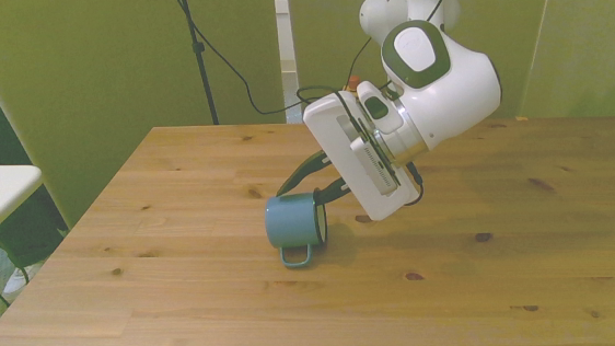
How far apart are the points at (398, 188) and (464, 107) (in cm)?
14.8
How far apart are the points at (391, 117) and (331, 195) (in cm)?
14.9
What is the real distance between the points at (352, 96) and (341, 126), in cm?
4.4
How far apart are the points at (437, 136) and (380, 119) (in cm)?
8.0
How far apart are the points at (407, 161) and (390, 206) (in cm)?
7.8
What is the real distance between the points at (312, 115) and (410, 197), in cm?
18.6
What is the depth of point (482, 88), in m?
0.553
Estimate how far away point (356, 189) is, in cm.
62.0
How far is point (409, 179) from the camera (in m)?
0.631
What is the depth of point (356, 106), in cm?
57.1
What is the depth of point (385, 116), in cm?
56.7
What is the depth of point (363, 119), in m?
0.575
